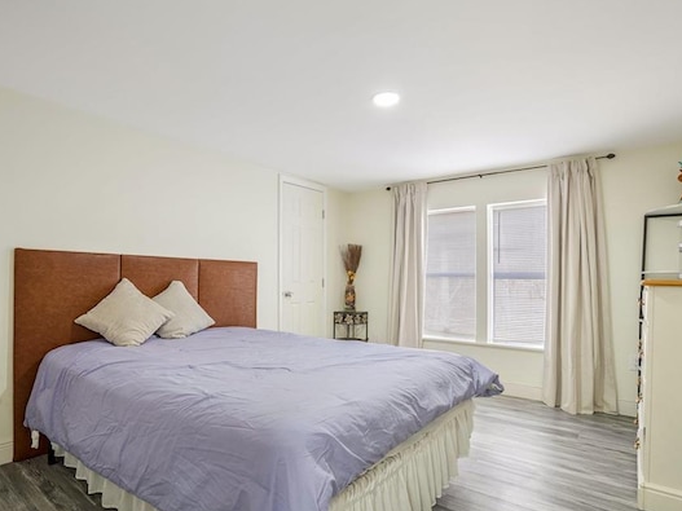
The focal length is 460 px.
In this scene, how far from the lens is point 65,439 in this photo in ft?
7.69

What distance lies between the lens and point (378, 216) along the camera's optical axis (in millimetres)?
5711

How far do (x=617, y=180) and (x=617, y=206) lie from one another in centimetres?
23

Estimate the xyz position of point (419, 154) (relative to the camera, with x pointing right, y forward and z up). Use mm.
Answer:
(726, 4252, 932)

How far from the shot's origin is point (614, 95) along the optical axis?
9.86ft

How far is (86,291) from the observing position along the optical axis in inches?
124

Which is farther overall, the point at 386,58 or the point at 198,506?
the point at 386,58

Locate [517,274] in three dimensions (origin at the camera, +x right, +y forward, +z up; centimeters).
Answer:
(181, 476, -20)

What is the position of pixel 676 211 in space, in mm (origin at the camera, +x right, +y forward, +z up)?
(2713, 3800, 355)

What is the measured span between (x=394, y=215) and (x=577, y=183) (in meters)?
1.98

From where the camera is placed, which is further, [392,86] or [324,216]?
[324,216]

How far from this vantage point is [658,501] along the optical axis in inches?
97.1

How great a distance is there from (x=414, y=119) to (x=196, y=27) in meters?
1.71

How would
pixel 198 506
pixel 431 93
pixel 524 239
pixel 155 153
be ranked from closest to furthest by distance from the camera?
pixel 198 506
pixel 431 93
pixel 155 153
pixel 524 239

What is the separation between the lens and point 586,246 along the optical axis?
4.20 meters

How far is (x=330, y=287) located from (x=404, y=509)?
372 centimetres

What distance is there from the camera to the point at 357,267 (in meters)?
5.86

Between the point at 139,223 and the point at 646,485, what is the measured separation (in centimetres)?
373

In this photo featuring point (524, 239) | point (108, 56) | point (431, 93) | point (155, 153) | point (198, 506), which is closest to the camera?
point (198, 506)

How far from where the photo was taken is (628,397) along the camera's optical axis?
4.04 meters

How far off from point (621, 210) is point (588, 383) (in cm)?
157

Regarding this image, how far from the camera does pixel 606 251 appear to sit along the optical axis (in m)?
4.19

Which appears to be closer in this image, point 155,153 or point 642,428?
point 642,428
